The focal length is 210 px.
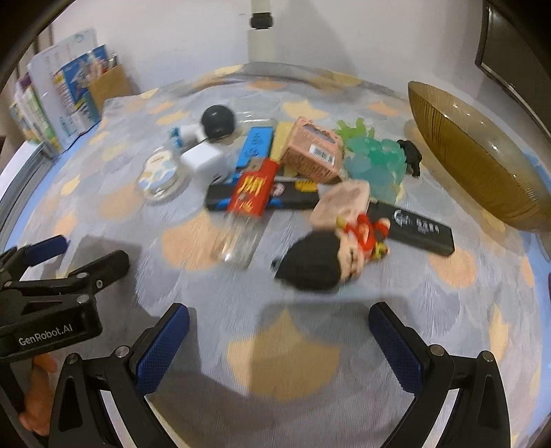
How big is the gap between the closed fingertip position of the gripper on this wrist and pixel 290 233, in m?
0.045

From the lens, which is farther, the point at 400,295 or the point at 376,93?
the point at 376,93

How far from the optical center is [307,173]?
15.2 centimetres

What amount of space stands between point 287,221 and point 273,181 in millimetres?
29

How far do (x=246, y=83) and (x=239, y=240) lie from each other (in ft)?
0.881

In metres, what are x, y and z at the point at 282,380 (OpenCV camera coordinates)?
(0.002, 0.069, 0.092)

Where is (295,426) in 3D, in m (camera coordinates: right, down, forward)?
(0.009, 0.092, 0.077)

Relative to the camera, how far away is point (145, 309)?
0.110 meters

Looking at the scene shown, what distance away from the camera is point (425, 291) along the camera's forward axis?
0.112 meters

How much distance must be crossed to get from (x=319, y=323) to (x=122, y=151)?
30.3cm

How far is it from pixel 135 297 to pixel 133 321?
0.016m

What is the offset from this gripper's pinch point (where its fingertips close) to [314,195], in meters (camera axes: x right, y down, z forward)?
(0.024, -0.070, 0.012)

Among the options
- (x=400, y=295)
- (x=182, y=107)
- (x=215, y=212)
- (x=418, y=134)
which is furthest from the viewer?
(x=182, y=107)

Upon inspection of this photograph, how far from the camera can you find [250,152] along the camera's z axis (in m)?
0.165

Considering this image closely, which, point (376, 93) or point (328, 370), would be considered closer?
point (328, 370)

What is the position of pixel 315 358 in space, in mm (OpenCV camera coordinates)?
(19, 59, 97)

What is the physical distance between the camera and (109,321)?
0.103 meters

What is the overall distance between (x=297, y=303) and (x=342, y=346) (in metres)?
0.035

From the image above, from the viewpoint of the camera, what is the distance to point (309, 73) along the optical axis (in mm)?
244

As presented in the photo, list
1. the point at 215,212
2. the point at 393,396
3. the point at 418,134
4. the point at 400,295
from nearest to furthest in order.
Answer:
the point at 393,396 → the point at 400,295 → the point at 215,212 → the point at 418,134

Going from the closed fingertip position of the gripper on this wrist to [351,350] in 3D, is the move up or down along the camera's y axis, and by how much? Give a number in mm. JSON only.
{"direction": "down", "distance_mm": 20}

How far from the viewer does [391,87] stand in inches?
10.87

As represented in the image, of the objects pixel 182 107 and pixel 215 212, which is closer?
pixel 215 212

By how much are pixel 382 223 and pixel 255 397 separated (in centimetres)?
11.8

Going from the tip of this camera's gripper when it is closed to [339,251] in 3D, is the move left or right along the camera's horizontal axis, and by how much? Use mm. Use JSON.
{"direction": "right", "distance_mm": 28}

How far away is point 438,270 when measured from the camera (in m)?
0.119

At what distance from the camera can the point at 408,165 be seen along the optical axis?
0.169 m
